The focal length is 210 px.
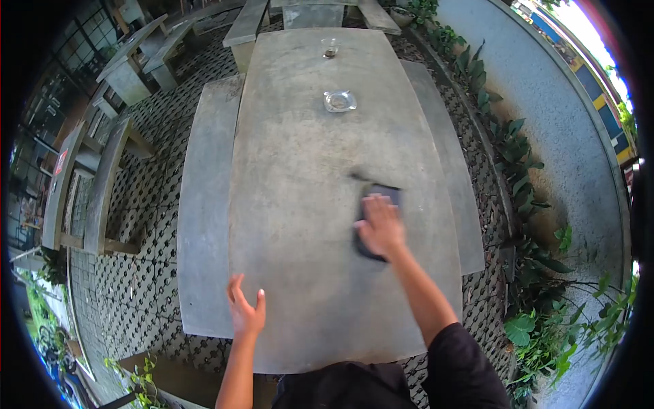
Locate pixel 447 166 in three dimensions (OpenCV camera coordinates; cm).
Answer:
(65.1, -24.9, 97.3)

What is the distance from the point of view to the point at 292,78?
27.26 inches

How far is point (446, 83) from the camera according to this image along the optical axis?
5.384ft

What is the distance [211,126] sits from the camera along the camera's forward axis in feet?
3.078

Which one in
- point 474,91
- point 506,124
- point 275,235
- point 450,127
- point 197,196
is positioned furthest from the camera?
point 474,91

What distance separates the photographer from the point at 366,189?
589 mm

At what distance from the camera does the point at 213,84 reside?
1008 millimetres

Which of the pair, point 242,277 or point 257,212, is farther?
point 257,212

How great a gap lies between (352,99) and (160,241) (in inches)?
61.72

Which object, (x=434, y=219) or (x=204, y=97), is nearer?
(x=434, y=219)

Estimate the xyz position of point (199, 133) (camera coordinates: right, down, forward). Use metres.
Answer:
(-0.682, -0.427, 0.916)

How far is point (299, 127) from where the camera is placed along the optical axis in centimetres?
63.5

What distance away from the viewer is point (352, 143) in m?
0.627

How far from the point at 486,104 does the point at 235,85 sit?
217.8 cm

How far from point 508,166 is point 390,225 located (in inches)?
70.89

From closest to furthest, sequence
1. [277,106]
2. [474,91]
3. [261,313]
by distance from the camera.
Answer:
1. [261,313]
2. [277,106]
3. [474,91]

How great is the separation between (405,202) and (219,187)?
76.6 centimetres

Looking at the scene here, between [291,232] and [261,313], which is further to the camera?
[291,232]

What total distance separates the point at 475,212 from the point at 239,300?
108.1 centimetres

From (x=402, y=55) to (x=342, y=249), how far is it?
2.302 metres

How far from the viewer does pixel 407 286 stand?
425 mm

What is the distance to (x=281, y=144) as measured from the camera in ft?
2.026

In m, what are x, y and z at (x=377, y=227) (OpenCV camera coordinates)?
(0.133, 0.037, 0.539)
